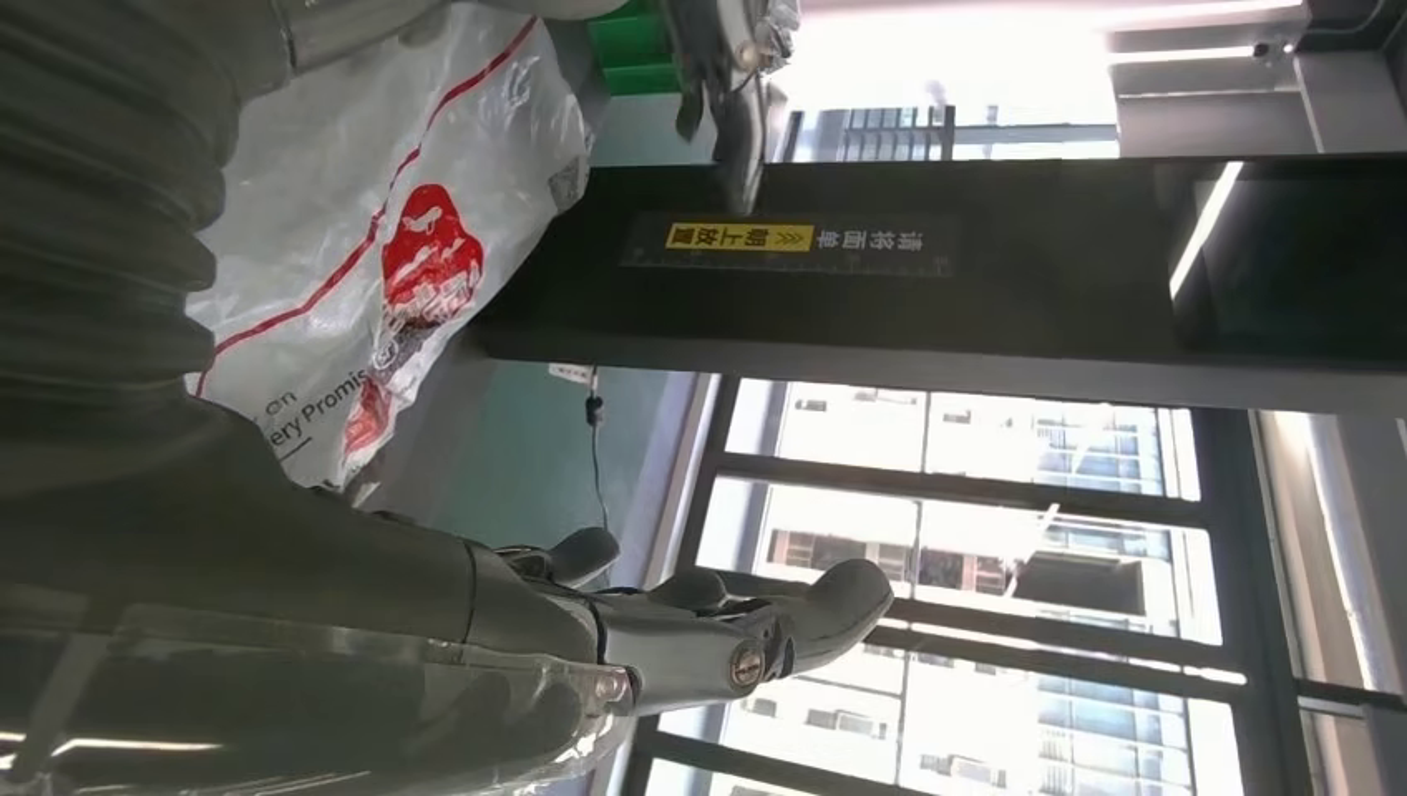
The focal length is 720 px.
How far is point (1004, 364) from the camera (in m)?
0.367
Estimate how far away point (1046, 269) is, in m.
0.379
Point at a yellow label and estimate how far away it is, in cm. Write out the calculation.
Pixel: (691, 236)
Edges: (667, 236), (812, 238)
Size in pixels = sqrt((812 - 667)^2 + (238 - 236)^2) = 145 px
Real size ≈ 9.2 cm
Depth = focal length * real size / size in pixels = 720 * 9.2 / 145 = 45.7 cm
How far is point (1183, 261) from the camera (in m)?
0.360
